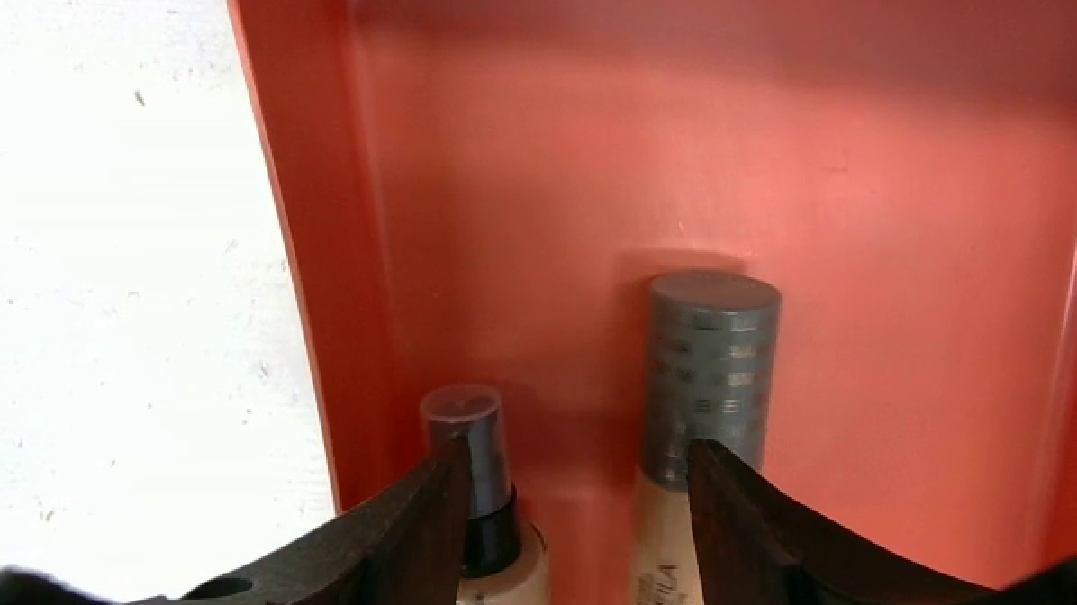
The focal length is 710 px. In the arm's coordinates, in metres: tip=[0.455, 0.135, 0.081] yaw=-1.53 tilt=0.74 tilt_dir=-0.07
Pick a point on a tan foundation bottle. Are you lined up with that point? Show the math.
Tan foundation bottle: at (714, 319)
Spot straight below the gripper: (564, 424)
Gap right in the picture ≈ 0.030 m
Gap up in the picture ≈ 0.029 m
Picture right, in the arm's axes = (cos(yaw), sin(yaw)) = (cos(-1.53), sin(-1.53)) = (0.041, -0.999)
Picture up, in the arm's axes = (-sin(yaw), cos(yaw)) = (0.999, 0.041)
Move = gap right × picture right + gap up × picture up = 0.030 × (0.041, -0.999) + 0.029 × (0.999, 0.041) = (0.030, -0.029) m
Goal = tip + move = (0.455, 0.135) + (0.030, -0.029) = (0.485, 0.106) m
Distance to move = √(0.030² + (-0.029)²) = 0.042 m
Lined up (within 0.02 m)? 0.042 ≥ 0.02, so no
